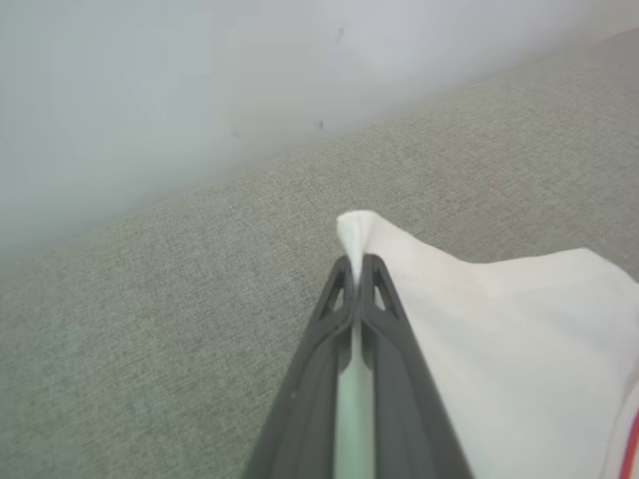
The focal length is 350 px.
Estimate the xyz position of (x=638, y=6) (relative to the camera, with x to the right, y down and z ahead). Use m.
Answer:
(0.490, -0.362, 0.485)

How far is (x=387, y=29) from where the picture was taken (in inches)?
13.25

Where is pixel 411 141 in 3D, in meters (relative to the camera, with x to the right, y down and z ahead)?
(0.060, -0.064, 0.225)

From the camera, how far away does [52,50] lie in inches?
9.40

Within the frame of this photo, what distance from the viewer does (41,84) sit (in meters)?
0.248

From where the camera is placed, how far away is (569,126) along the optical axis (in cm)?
24.6

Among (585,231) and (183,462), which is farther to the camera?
(585,231)

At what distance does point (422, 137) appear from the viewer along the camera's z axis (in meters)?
0.227

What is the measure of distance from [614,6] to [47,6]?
66.6 cm

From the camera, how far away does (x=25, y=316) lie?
0.524 ft

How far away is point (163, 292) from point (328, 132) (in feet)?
0.914

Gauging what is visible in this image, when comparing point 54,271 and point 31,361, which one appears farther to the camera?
point 54,271

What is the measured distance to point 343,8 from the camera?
12.01 inches

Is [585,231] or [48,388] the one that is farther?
[585,231]

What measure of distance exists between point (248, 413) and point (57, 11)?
265mm

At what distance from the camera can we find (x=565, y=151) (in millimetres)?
226

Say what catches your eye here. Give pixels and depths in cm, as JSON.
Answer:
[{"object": "pale wall", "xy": [106, 68], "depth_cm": 26.0}]

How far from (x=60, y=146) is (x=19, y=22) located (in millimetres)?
85
